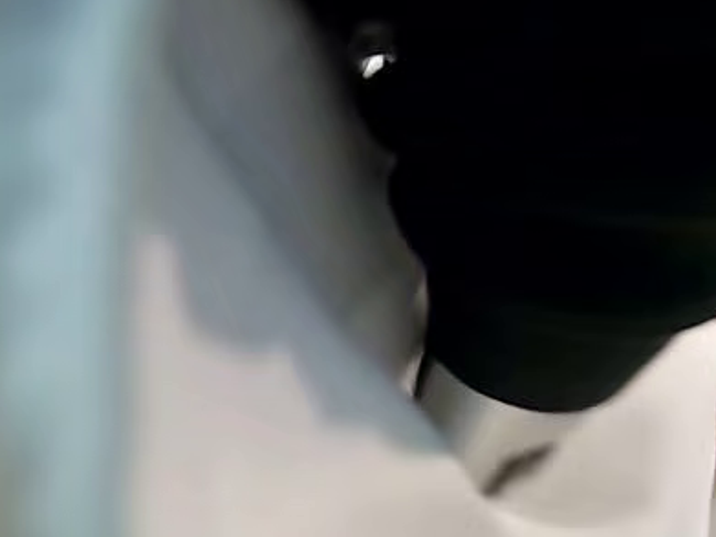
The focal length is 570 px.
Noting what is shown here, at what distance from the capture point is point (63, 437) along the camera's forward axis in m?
0.105

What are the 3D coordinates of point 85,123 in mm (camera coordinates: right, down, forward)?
(-55, -29, 117)

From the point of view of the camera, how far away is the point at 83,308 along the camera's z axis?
0.112 meters

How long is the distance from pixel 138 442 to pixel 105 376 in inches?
0.60

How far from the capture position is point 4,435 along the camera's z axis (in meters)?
0.102

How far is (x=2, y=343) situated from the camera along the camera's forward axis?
105 mm

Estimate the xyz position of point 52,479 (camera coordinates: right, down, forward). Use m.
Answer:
(-0.061, 0.041, 0.104)

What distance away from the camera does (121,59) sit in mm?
121

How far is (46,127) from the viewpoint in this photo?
0.379 feet

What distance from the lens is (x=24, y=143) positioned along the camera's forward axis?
0.114 meters

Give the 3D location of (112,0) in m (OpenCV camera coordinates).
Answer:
(-0.049, -0.053, 0.120)

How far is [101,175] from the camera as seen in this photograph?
0.384 feet

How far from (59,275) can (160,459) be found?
0.043 m

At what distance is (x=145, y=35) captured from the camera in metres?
0.123
